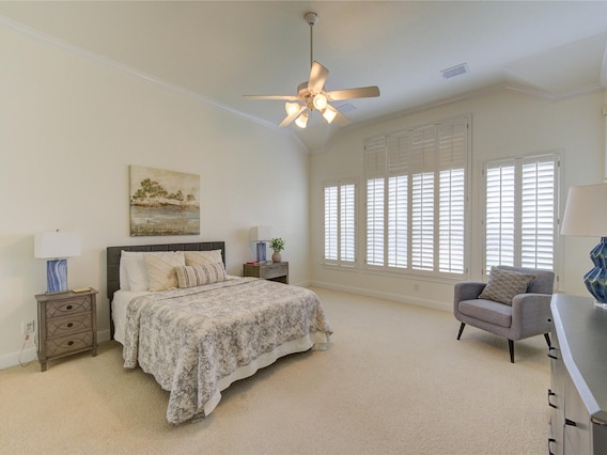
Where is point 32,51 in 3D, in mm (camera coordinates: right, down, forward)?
(-2795, -1815, 2983)

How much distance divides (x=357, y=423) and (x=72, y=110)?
4.21m

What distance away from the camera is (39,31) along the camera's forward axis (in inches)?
116

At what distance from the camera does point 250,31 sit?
9.39 ft

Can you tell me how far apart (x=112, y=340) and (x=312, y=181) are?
4.52 m

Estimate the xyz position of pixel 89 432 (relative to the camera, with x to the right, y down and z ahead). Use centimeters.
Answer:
(-145, 139, 195)

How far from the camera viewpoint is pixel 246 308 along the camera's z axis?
2673mm

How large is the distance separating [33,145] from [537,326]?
551cm

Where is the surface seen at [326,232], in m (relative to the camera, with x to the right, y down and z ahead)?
(0.50, 0.10, 6.12)

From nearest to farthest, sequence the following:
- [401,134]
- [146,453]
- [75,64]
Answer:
[146,453] → [75,64] → [401,134]

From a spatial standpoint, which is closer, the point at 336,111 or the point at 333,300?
the point at 336,111

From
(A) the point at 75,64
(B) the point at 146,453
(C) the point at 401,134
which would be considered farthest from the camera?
(C) the point at 401,134

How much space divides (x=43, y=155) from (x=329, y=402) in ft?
12.3

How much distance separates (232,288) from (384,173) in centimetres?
340

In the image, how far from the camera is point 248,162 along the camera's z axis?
513 centimetres

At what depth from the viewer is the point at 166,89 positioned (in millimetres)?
3993

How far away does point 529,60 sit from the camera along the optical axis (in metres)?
3.28

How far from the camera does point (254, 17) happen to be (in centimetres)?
267

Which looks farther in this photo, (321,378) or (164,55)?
(164,55)

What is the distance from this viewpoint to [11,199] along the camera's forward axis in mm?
2870

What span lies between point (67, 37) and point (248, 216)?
10.3 feet

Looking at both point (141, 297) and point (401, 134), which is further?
point (401, 134)

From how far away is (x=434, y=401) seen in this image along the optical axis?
224cm
